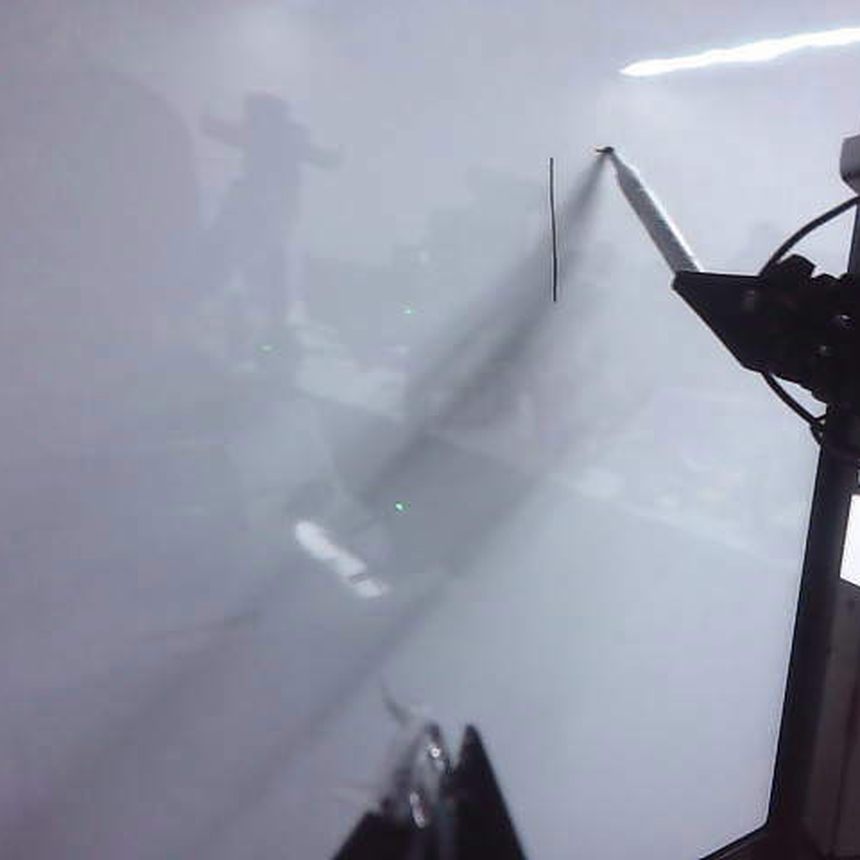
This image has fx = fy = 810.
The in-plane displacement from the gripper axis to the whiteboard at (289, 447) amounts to 11.6 centimetres to the left and 13.1 centimetres down.
